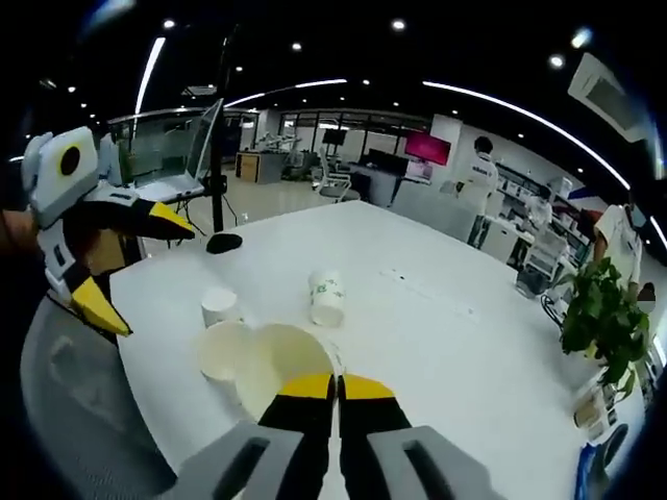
the spot at pixel 401,289-to-spot at pixel 326,113 depth gap (centimeters): 435.0
the spot at pixel 388,314 distance to camera (centimeters): 42.0
depth margin the spot at pixel 468,180 over the spot at pixel 387,334 (centimeters): 147.0
distance from camera to the spot at pixel 442,388 (centimeters): 27.9
distance from the spot at pixel 401,289 to the spot at pixel 326,113 (centimeters): 604.6
sensor-to-spot at pixel 429,122 distance (centimeters): 409.3
